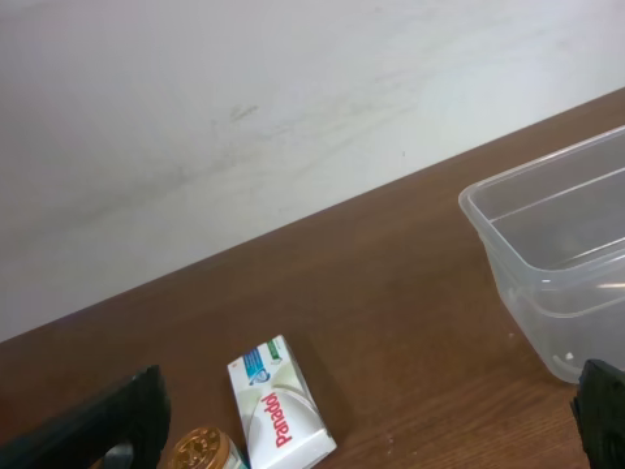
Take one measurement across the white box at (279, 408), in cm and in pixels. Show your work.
Physical size ≈ 4.9 cm
Endpoints: (244, 426), (309, 394)
Apparent size = √((309 - 244)² + (426 - 394)²) = 72 px
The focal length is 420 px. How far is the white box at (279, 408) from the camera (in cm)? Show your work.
Distance = focal length × physical size / apparent size = 420 × 4.9 / 72 = 28.6 cm
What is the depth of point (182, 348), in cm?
45.4
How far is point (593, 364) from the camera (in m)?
0.090
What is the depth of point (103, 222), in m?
0.593
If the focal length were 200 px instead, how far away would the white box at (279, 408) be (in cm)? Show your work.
Distance = focal length × physical size / apparent size = 200 × 4.9 / 72 = 13.6 cm
